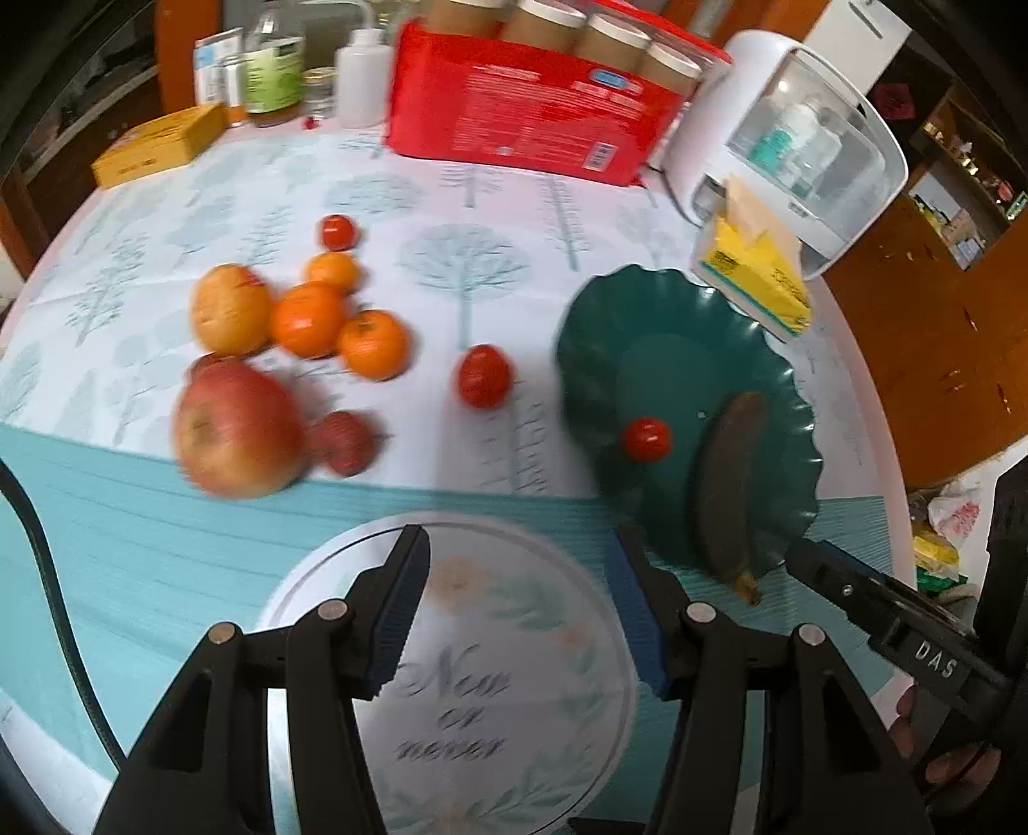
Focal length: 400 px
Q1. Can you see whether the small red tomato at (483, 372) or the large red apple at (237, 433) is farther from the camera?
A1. The small red tomato

